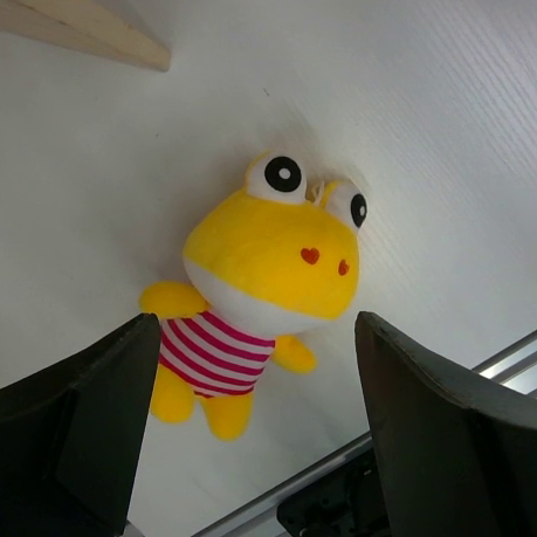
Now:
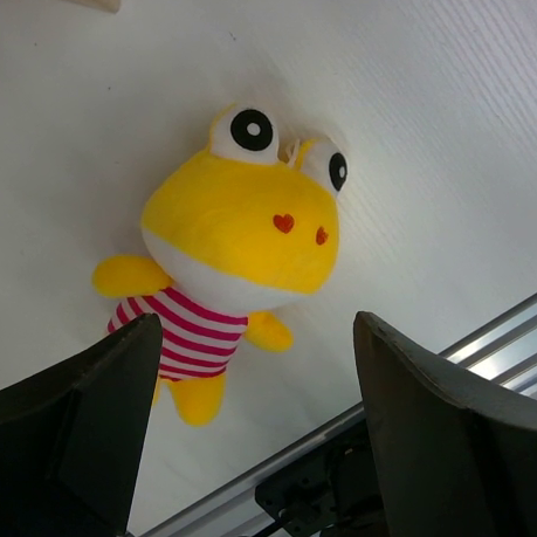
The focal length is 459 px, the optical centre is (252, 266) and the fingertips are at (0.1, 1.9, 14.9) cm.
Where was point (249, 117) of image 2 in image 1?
[281, 163]
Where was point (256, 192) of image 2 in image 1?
[286, 228]
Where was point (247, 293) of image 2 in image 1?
[275, 317]
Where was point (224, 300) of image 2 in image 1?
[254, 323]
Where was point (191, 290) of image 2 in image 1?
[225, 314]
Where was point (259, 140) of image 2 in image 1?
[289, 183]
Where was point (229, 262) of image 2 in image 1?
[261, 289]
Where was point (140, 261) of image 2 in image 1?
[181, 287]
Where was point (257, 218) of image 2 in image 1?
[286, 251]
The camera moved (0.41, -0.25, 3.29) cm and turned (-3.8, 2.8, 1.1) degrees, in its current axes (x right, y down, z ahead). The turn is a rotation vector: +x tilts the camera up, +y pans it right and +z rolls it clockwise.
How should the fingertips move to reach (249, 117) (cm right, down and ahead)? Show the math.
In image 1: (281, 163)
Lens distortion: small
With the camera's turn undone = (281, 163) rotated by (3.8, -2.8, -1.1) degrees = (257, 130)
Shift in y = 130 - 117 = 13 px
Pixels from centre = 130 - 266 = -136 px
Depth = (focal length * move down - pixels from centre * move ahead) / shift = (459 * (-0.25) - (-136) * 3.29) / 13 = (-114.75 - (-447.44)) / 13 = 332.69 / 13 = 25.6 cm
Right of the camera = (x - centre x) * depth / focal length = (249 - 252) * 25.6 / 459 = -0.2 cm
Down from the camera = (y - centre y) * depth / focal length = (117 - 266) * 25.6 / 459 = -8.3 cm
Offset = (right, down, depth) - fingertips = (-0.2, -8.3, 25.6) - (0.1, 1.9, 14.9) = (-0.3, -10.2, 10.7) cm
Between the fingers? no
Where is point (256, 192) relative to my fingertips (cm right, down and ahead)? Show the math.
In image 1: (286, 228)
Lens distortion: small
With the camera's turn undone = (286, 228) rotated by (3.8, -2.8, -1.1) degrees = (263, 197)
Shift in x = 263 - 256 = 7 px, too small to triangulate
Depth by eye ≈ 24.2 cm
Right of the camera = (x - centre x) * depth / focal length = (256 - 252) * 24.2 / 459 = 0.2 cm
Down from the camera = (y - centre y) * depth / focal length = (192 - 266) * 24.2 / 459 = -3.9 cm
Offset = (right, down, depth) - fingertips = (0.2, -3.9, 24.2) - (0.1, 1.9, 14.9) = (0.1, -5.8, 9.3) cm
Between the fingers? no
